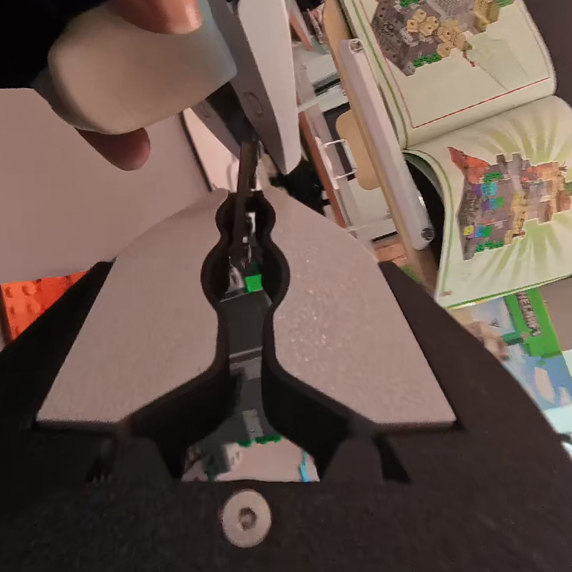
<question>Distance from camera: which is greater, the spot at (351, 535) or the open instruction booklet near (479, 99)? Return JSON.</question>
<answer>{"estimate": "open instruction booklet near (479, 99)"}</answer>
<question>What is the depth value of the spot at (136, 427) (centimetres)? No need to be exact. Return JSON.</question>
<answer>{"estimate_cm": 7}</answer>
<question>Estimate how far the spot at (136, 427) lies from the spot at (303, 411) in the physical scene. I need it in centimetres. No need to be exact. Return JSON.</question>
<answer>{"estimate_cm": 3}</answer>
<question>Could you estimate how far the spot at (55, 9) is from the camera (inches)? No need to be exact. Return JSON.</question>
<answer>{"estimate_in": 3}</answer>
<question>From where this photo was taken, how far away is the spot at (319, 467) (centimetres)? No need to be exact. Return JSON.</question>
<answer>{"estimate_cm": 10}</answer>
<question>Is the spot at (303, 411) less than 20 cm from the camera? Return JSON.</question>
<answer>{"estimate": true}</answer>
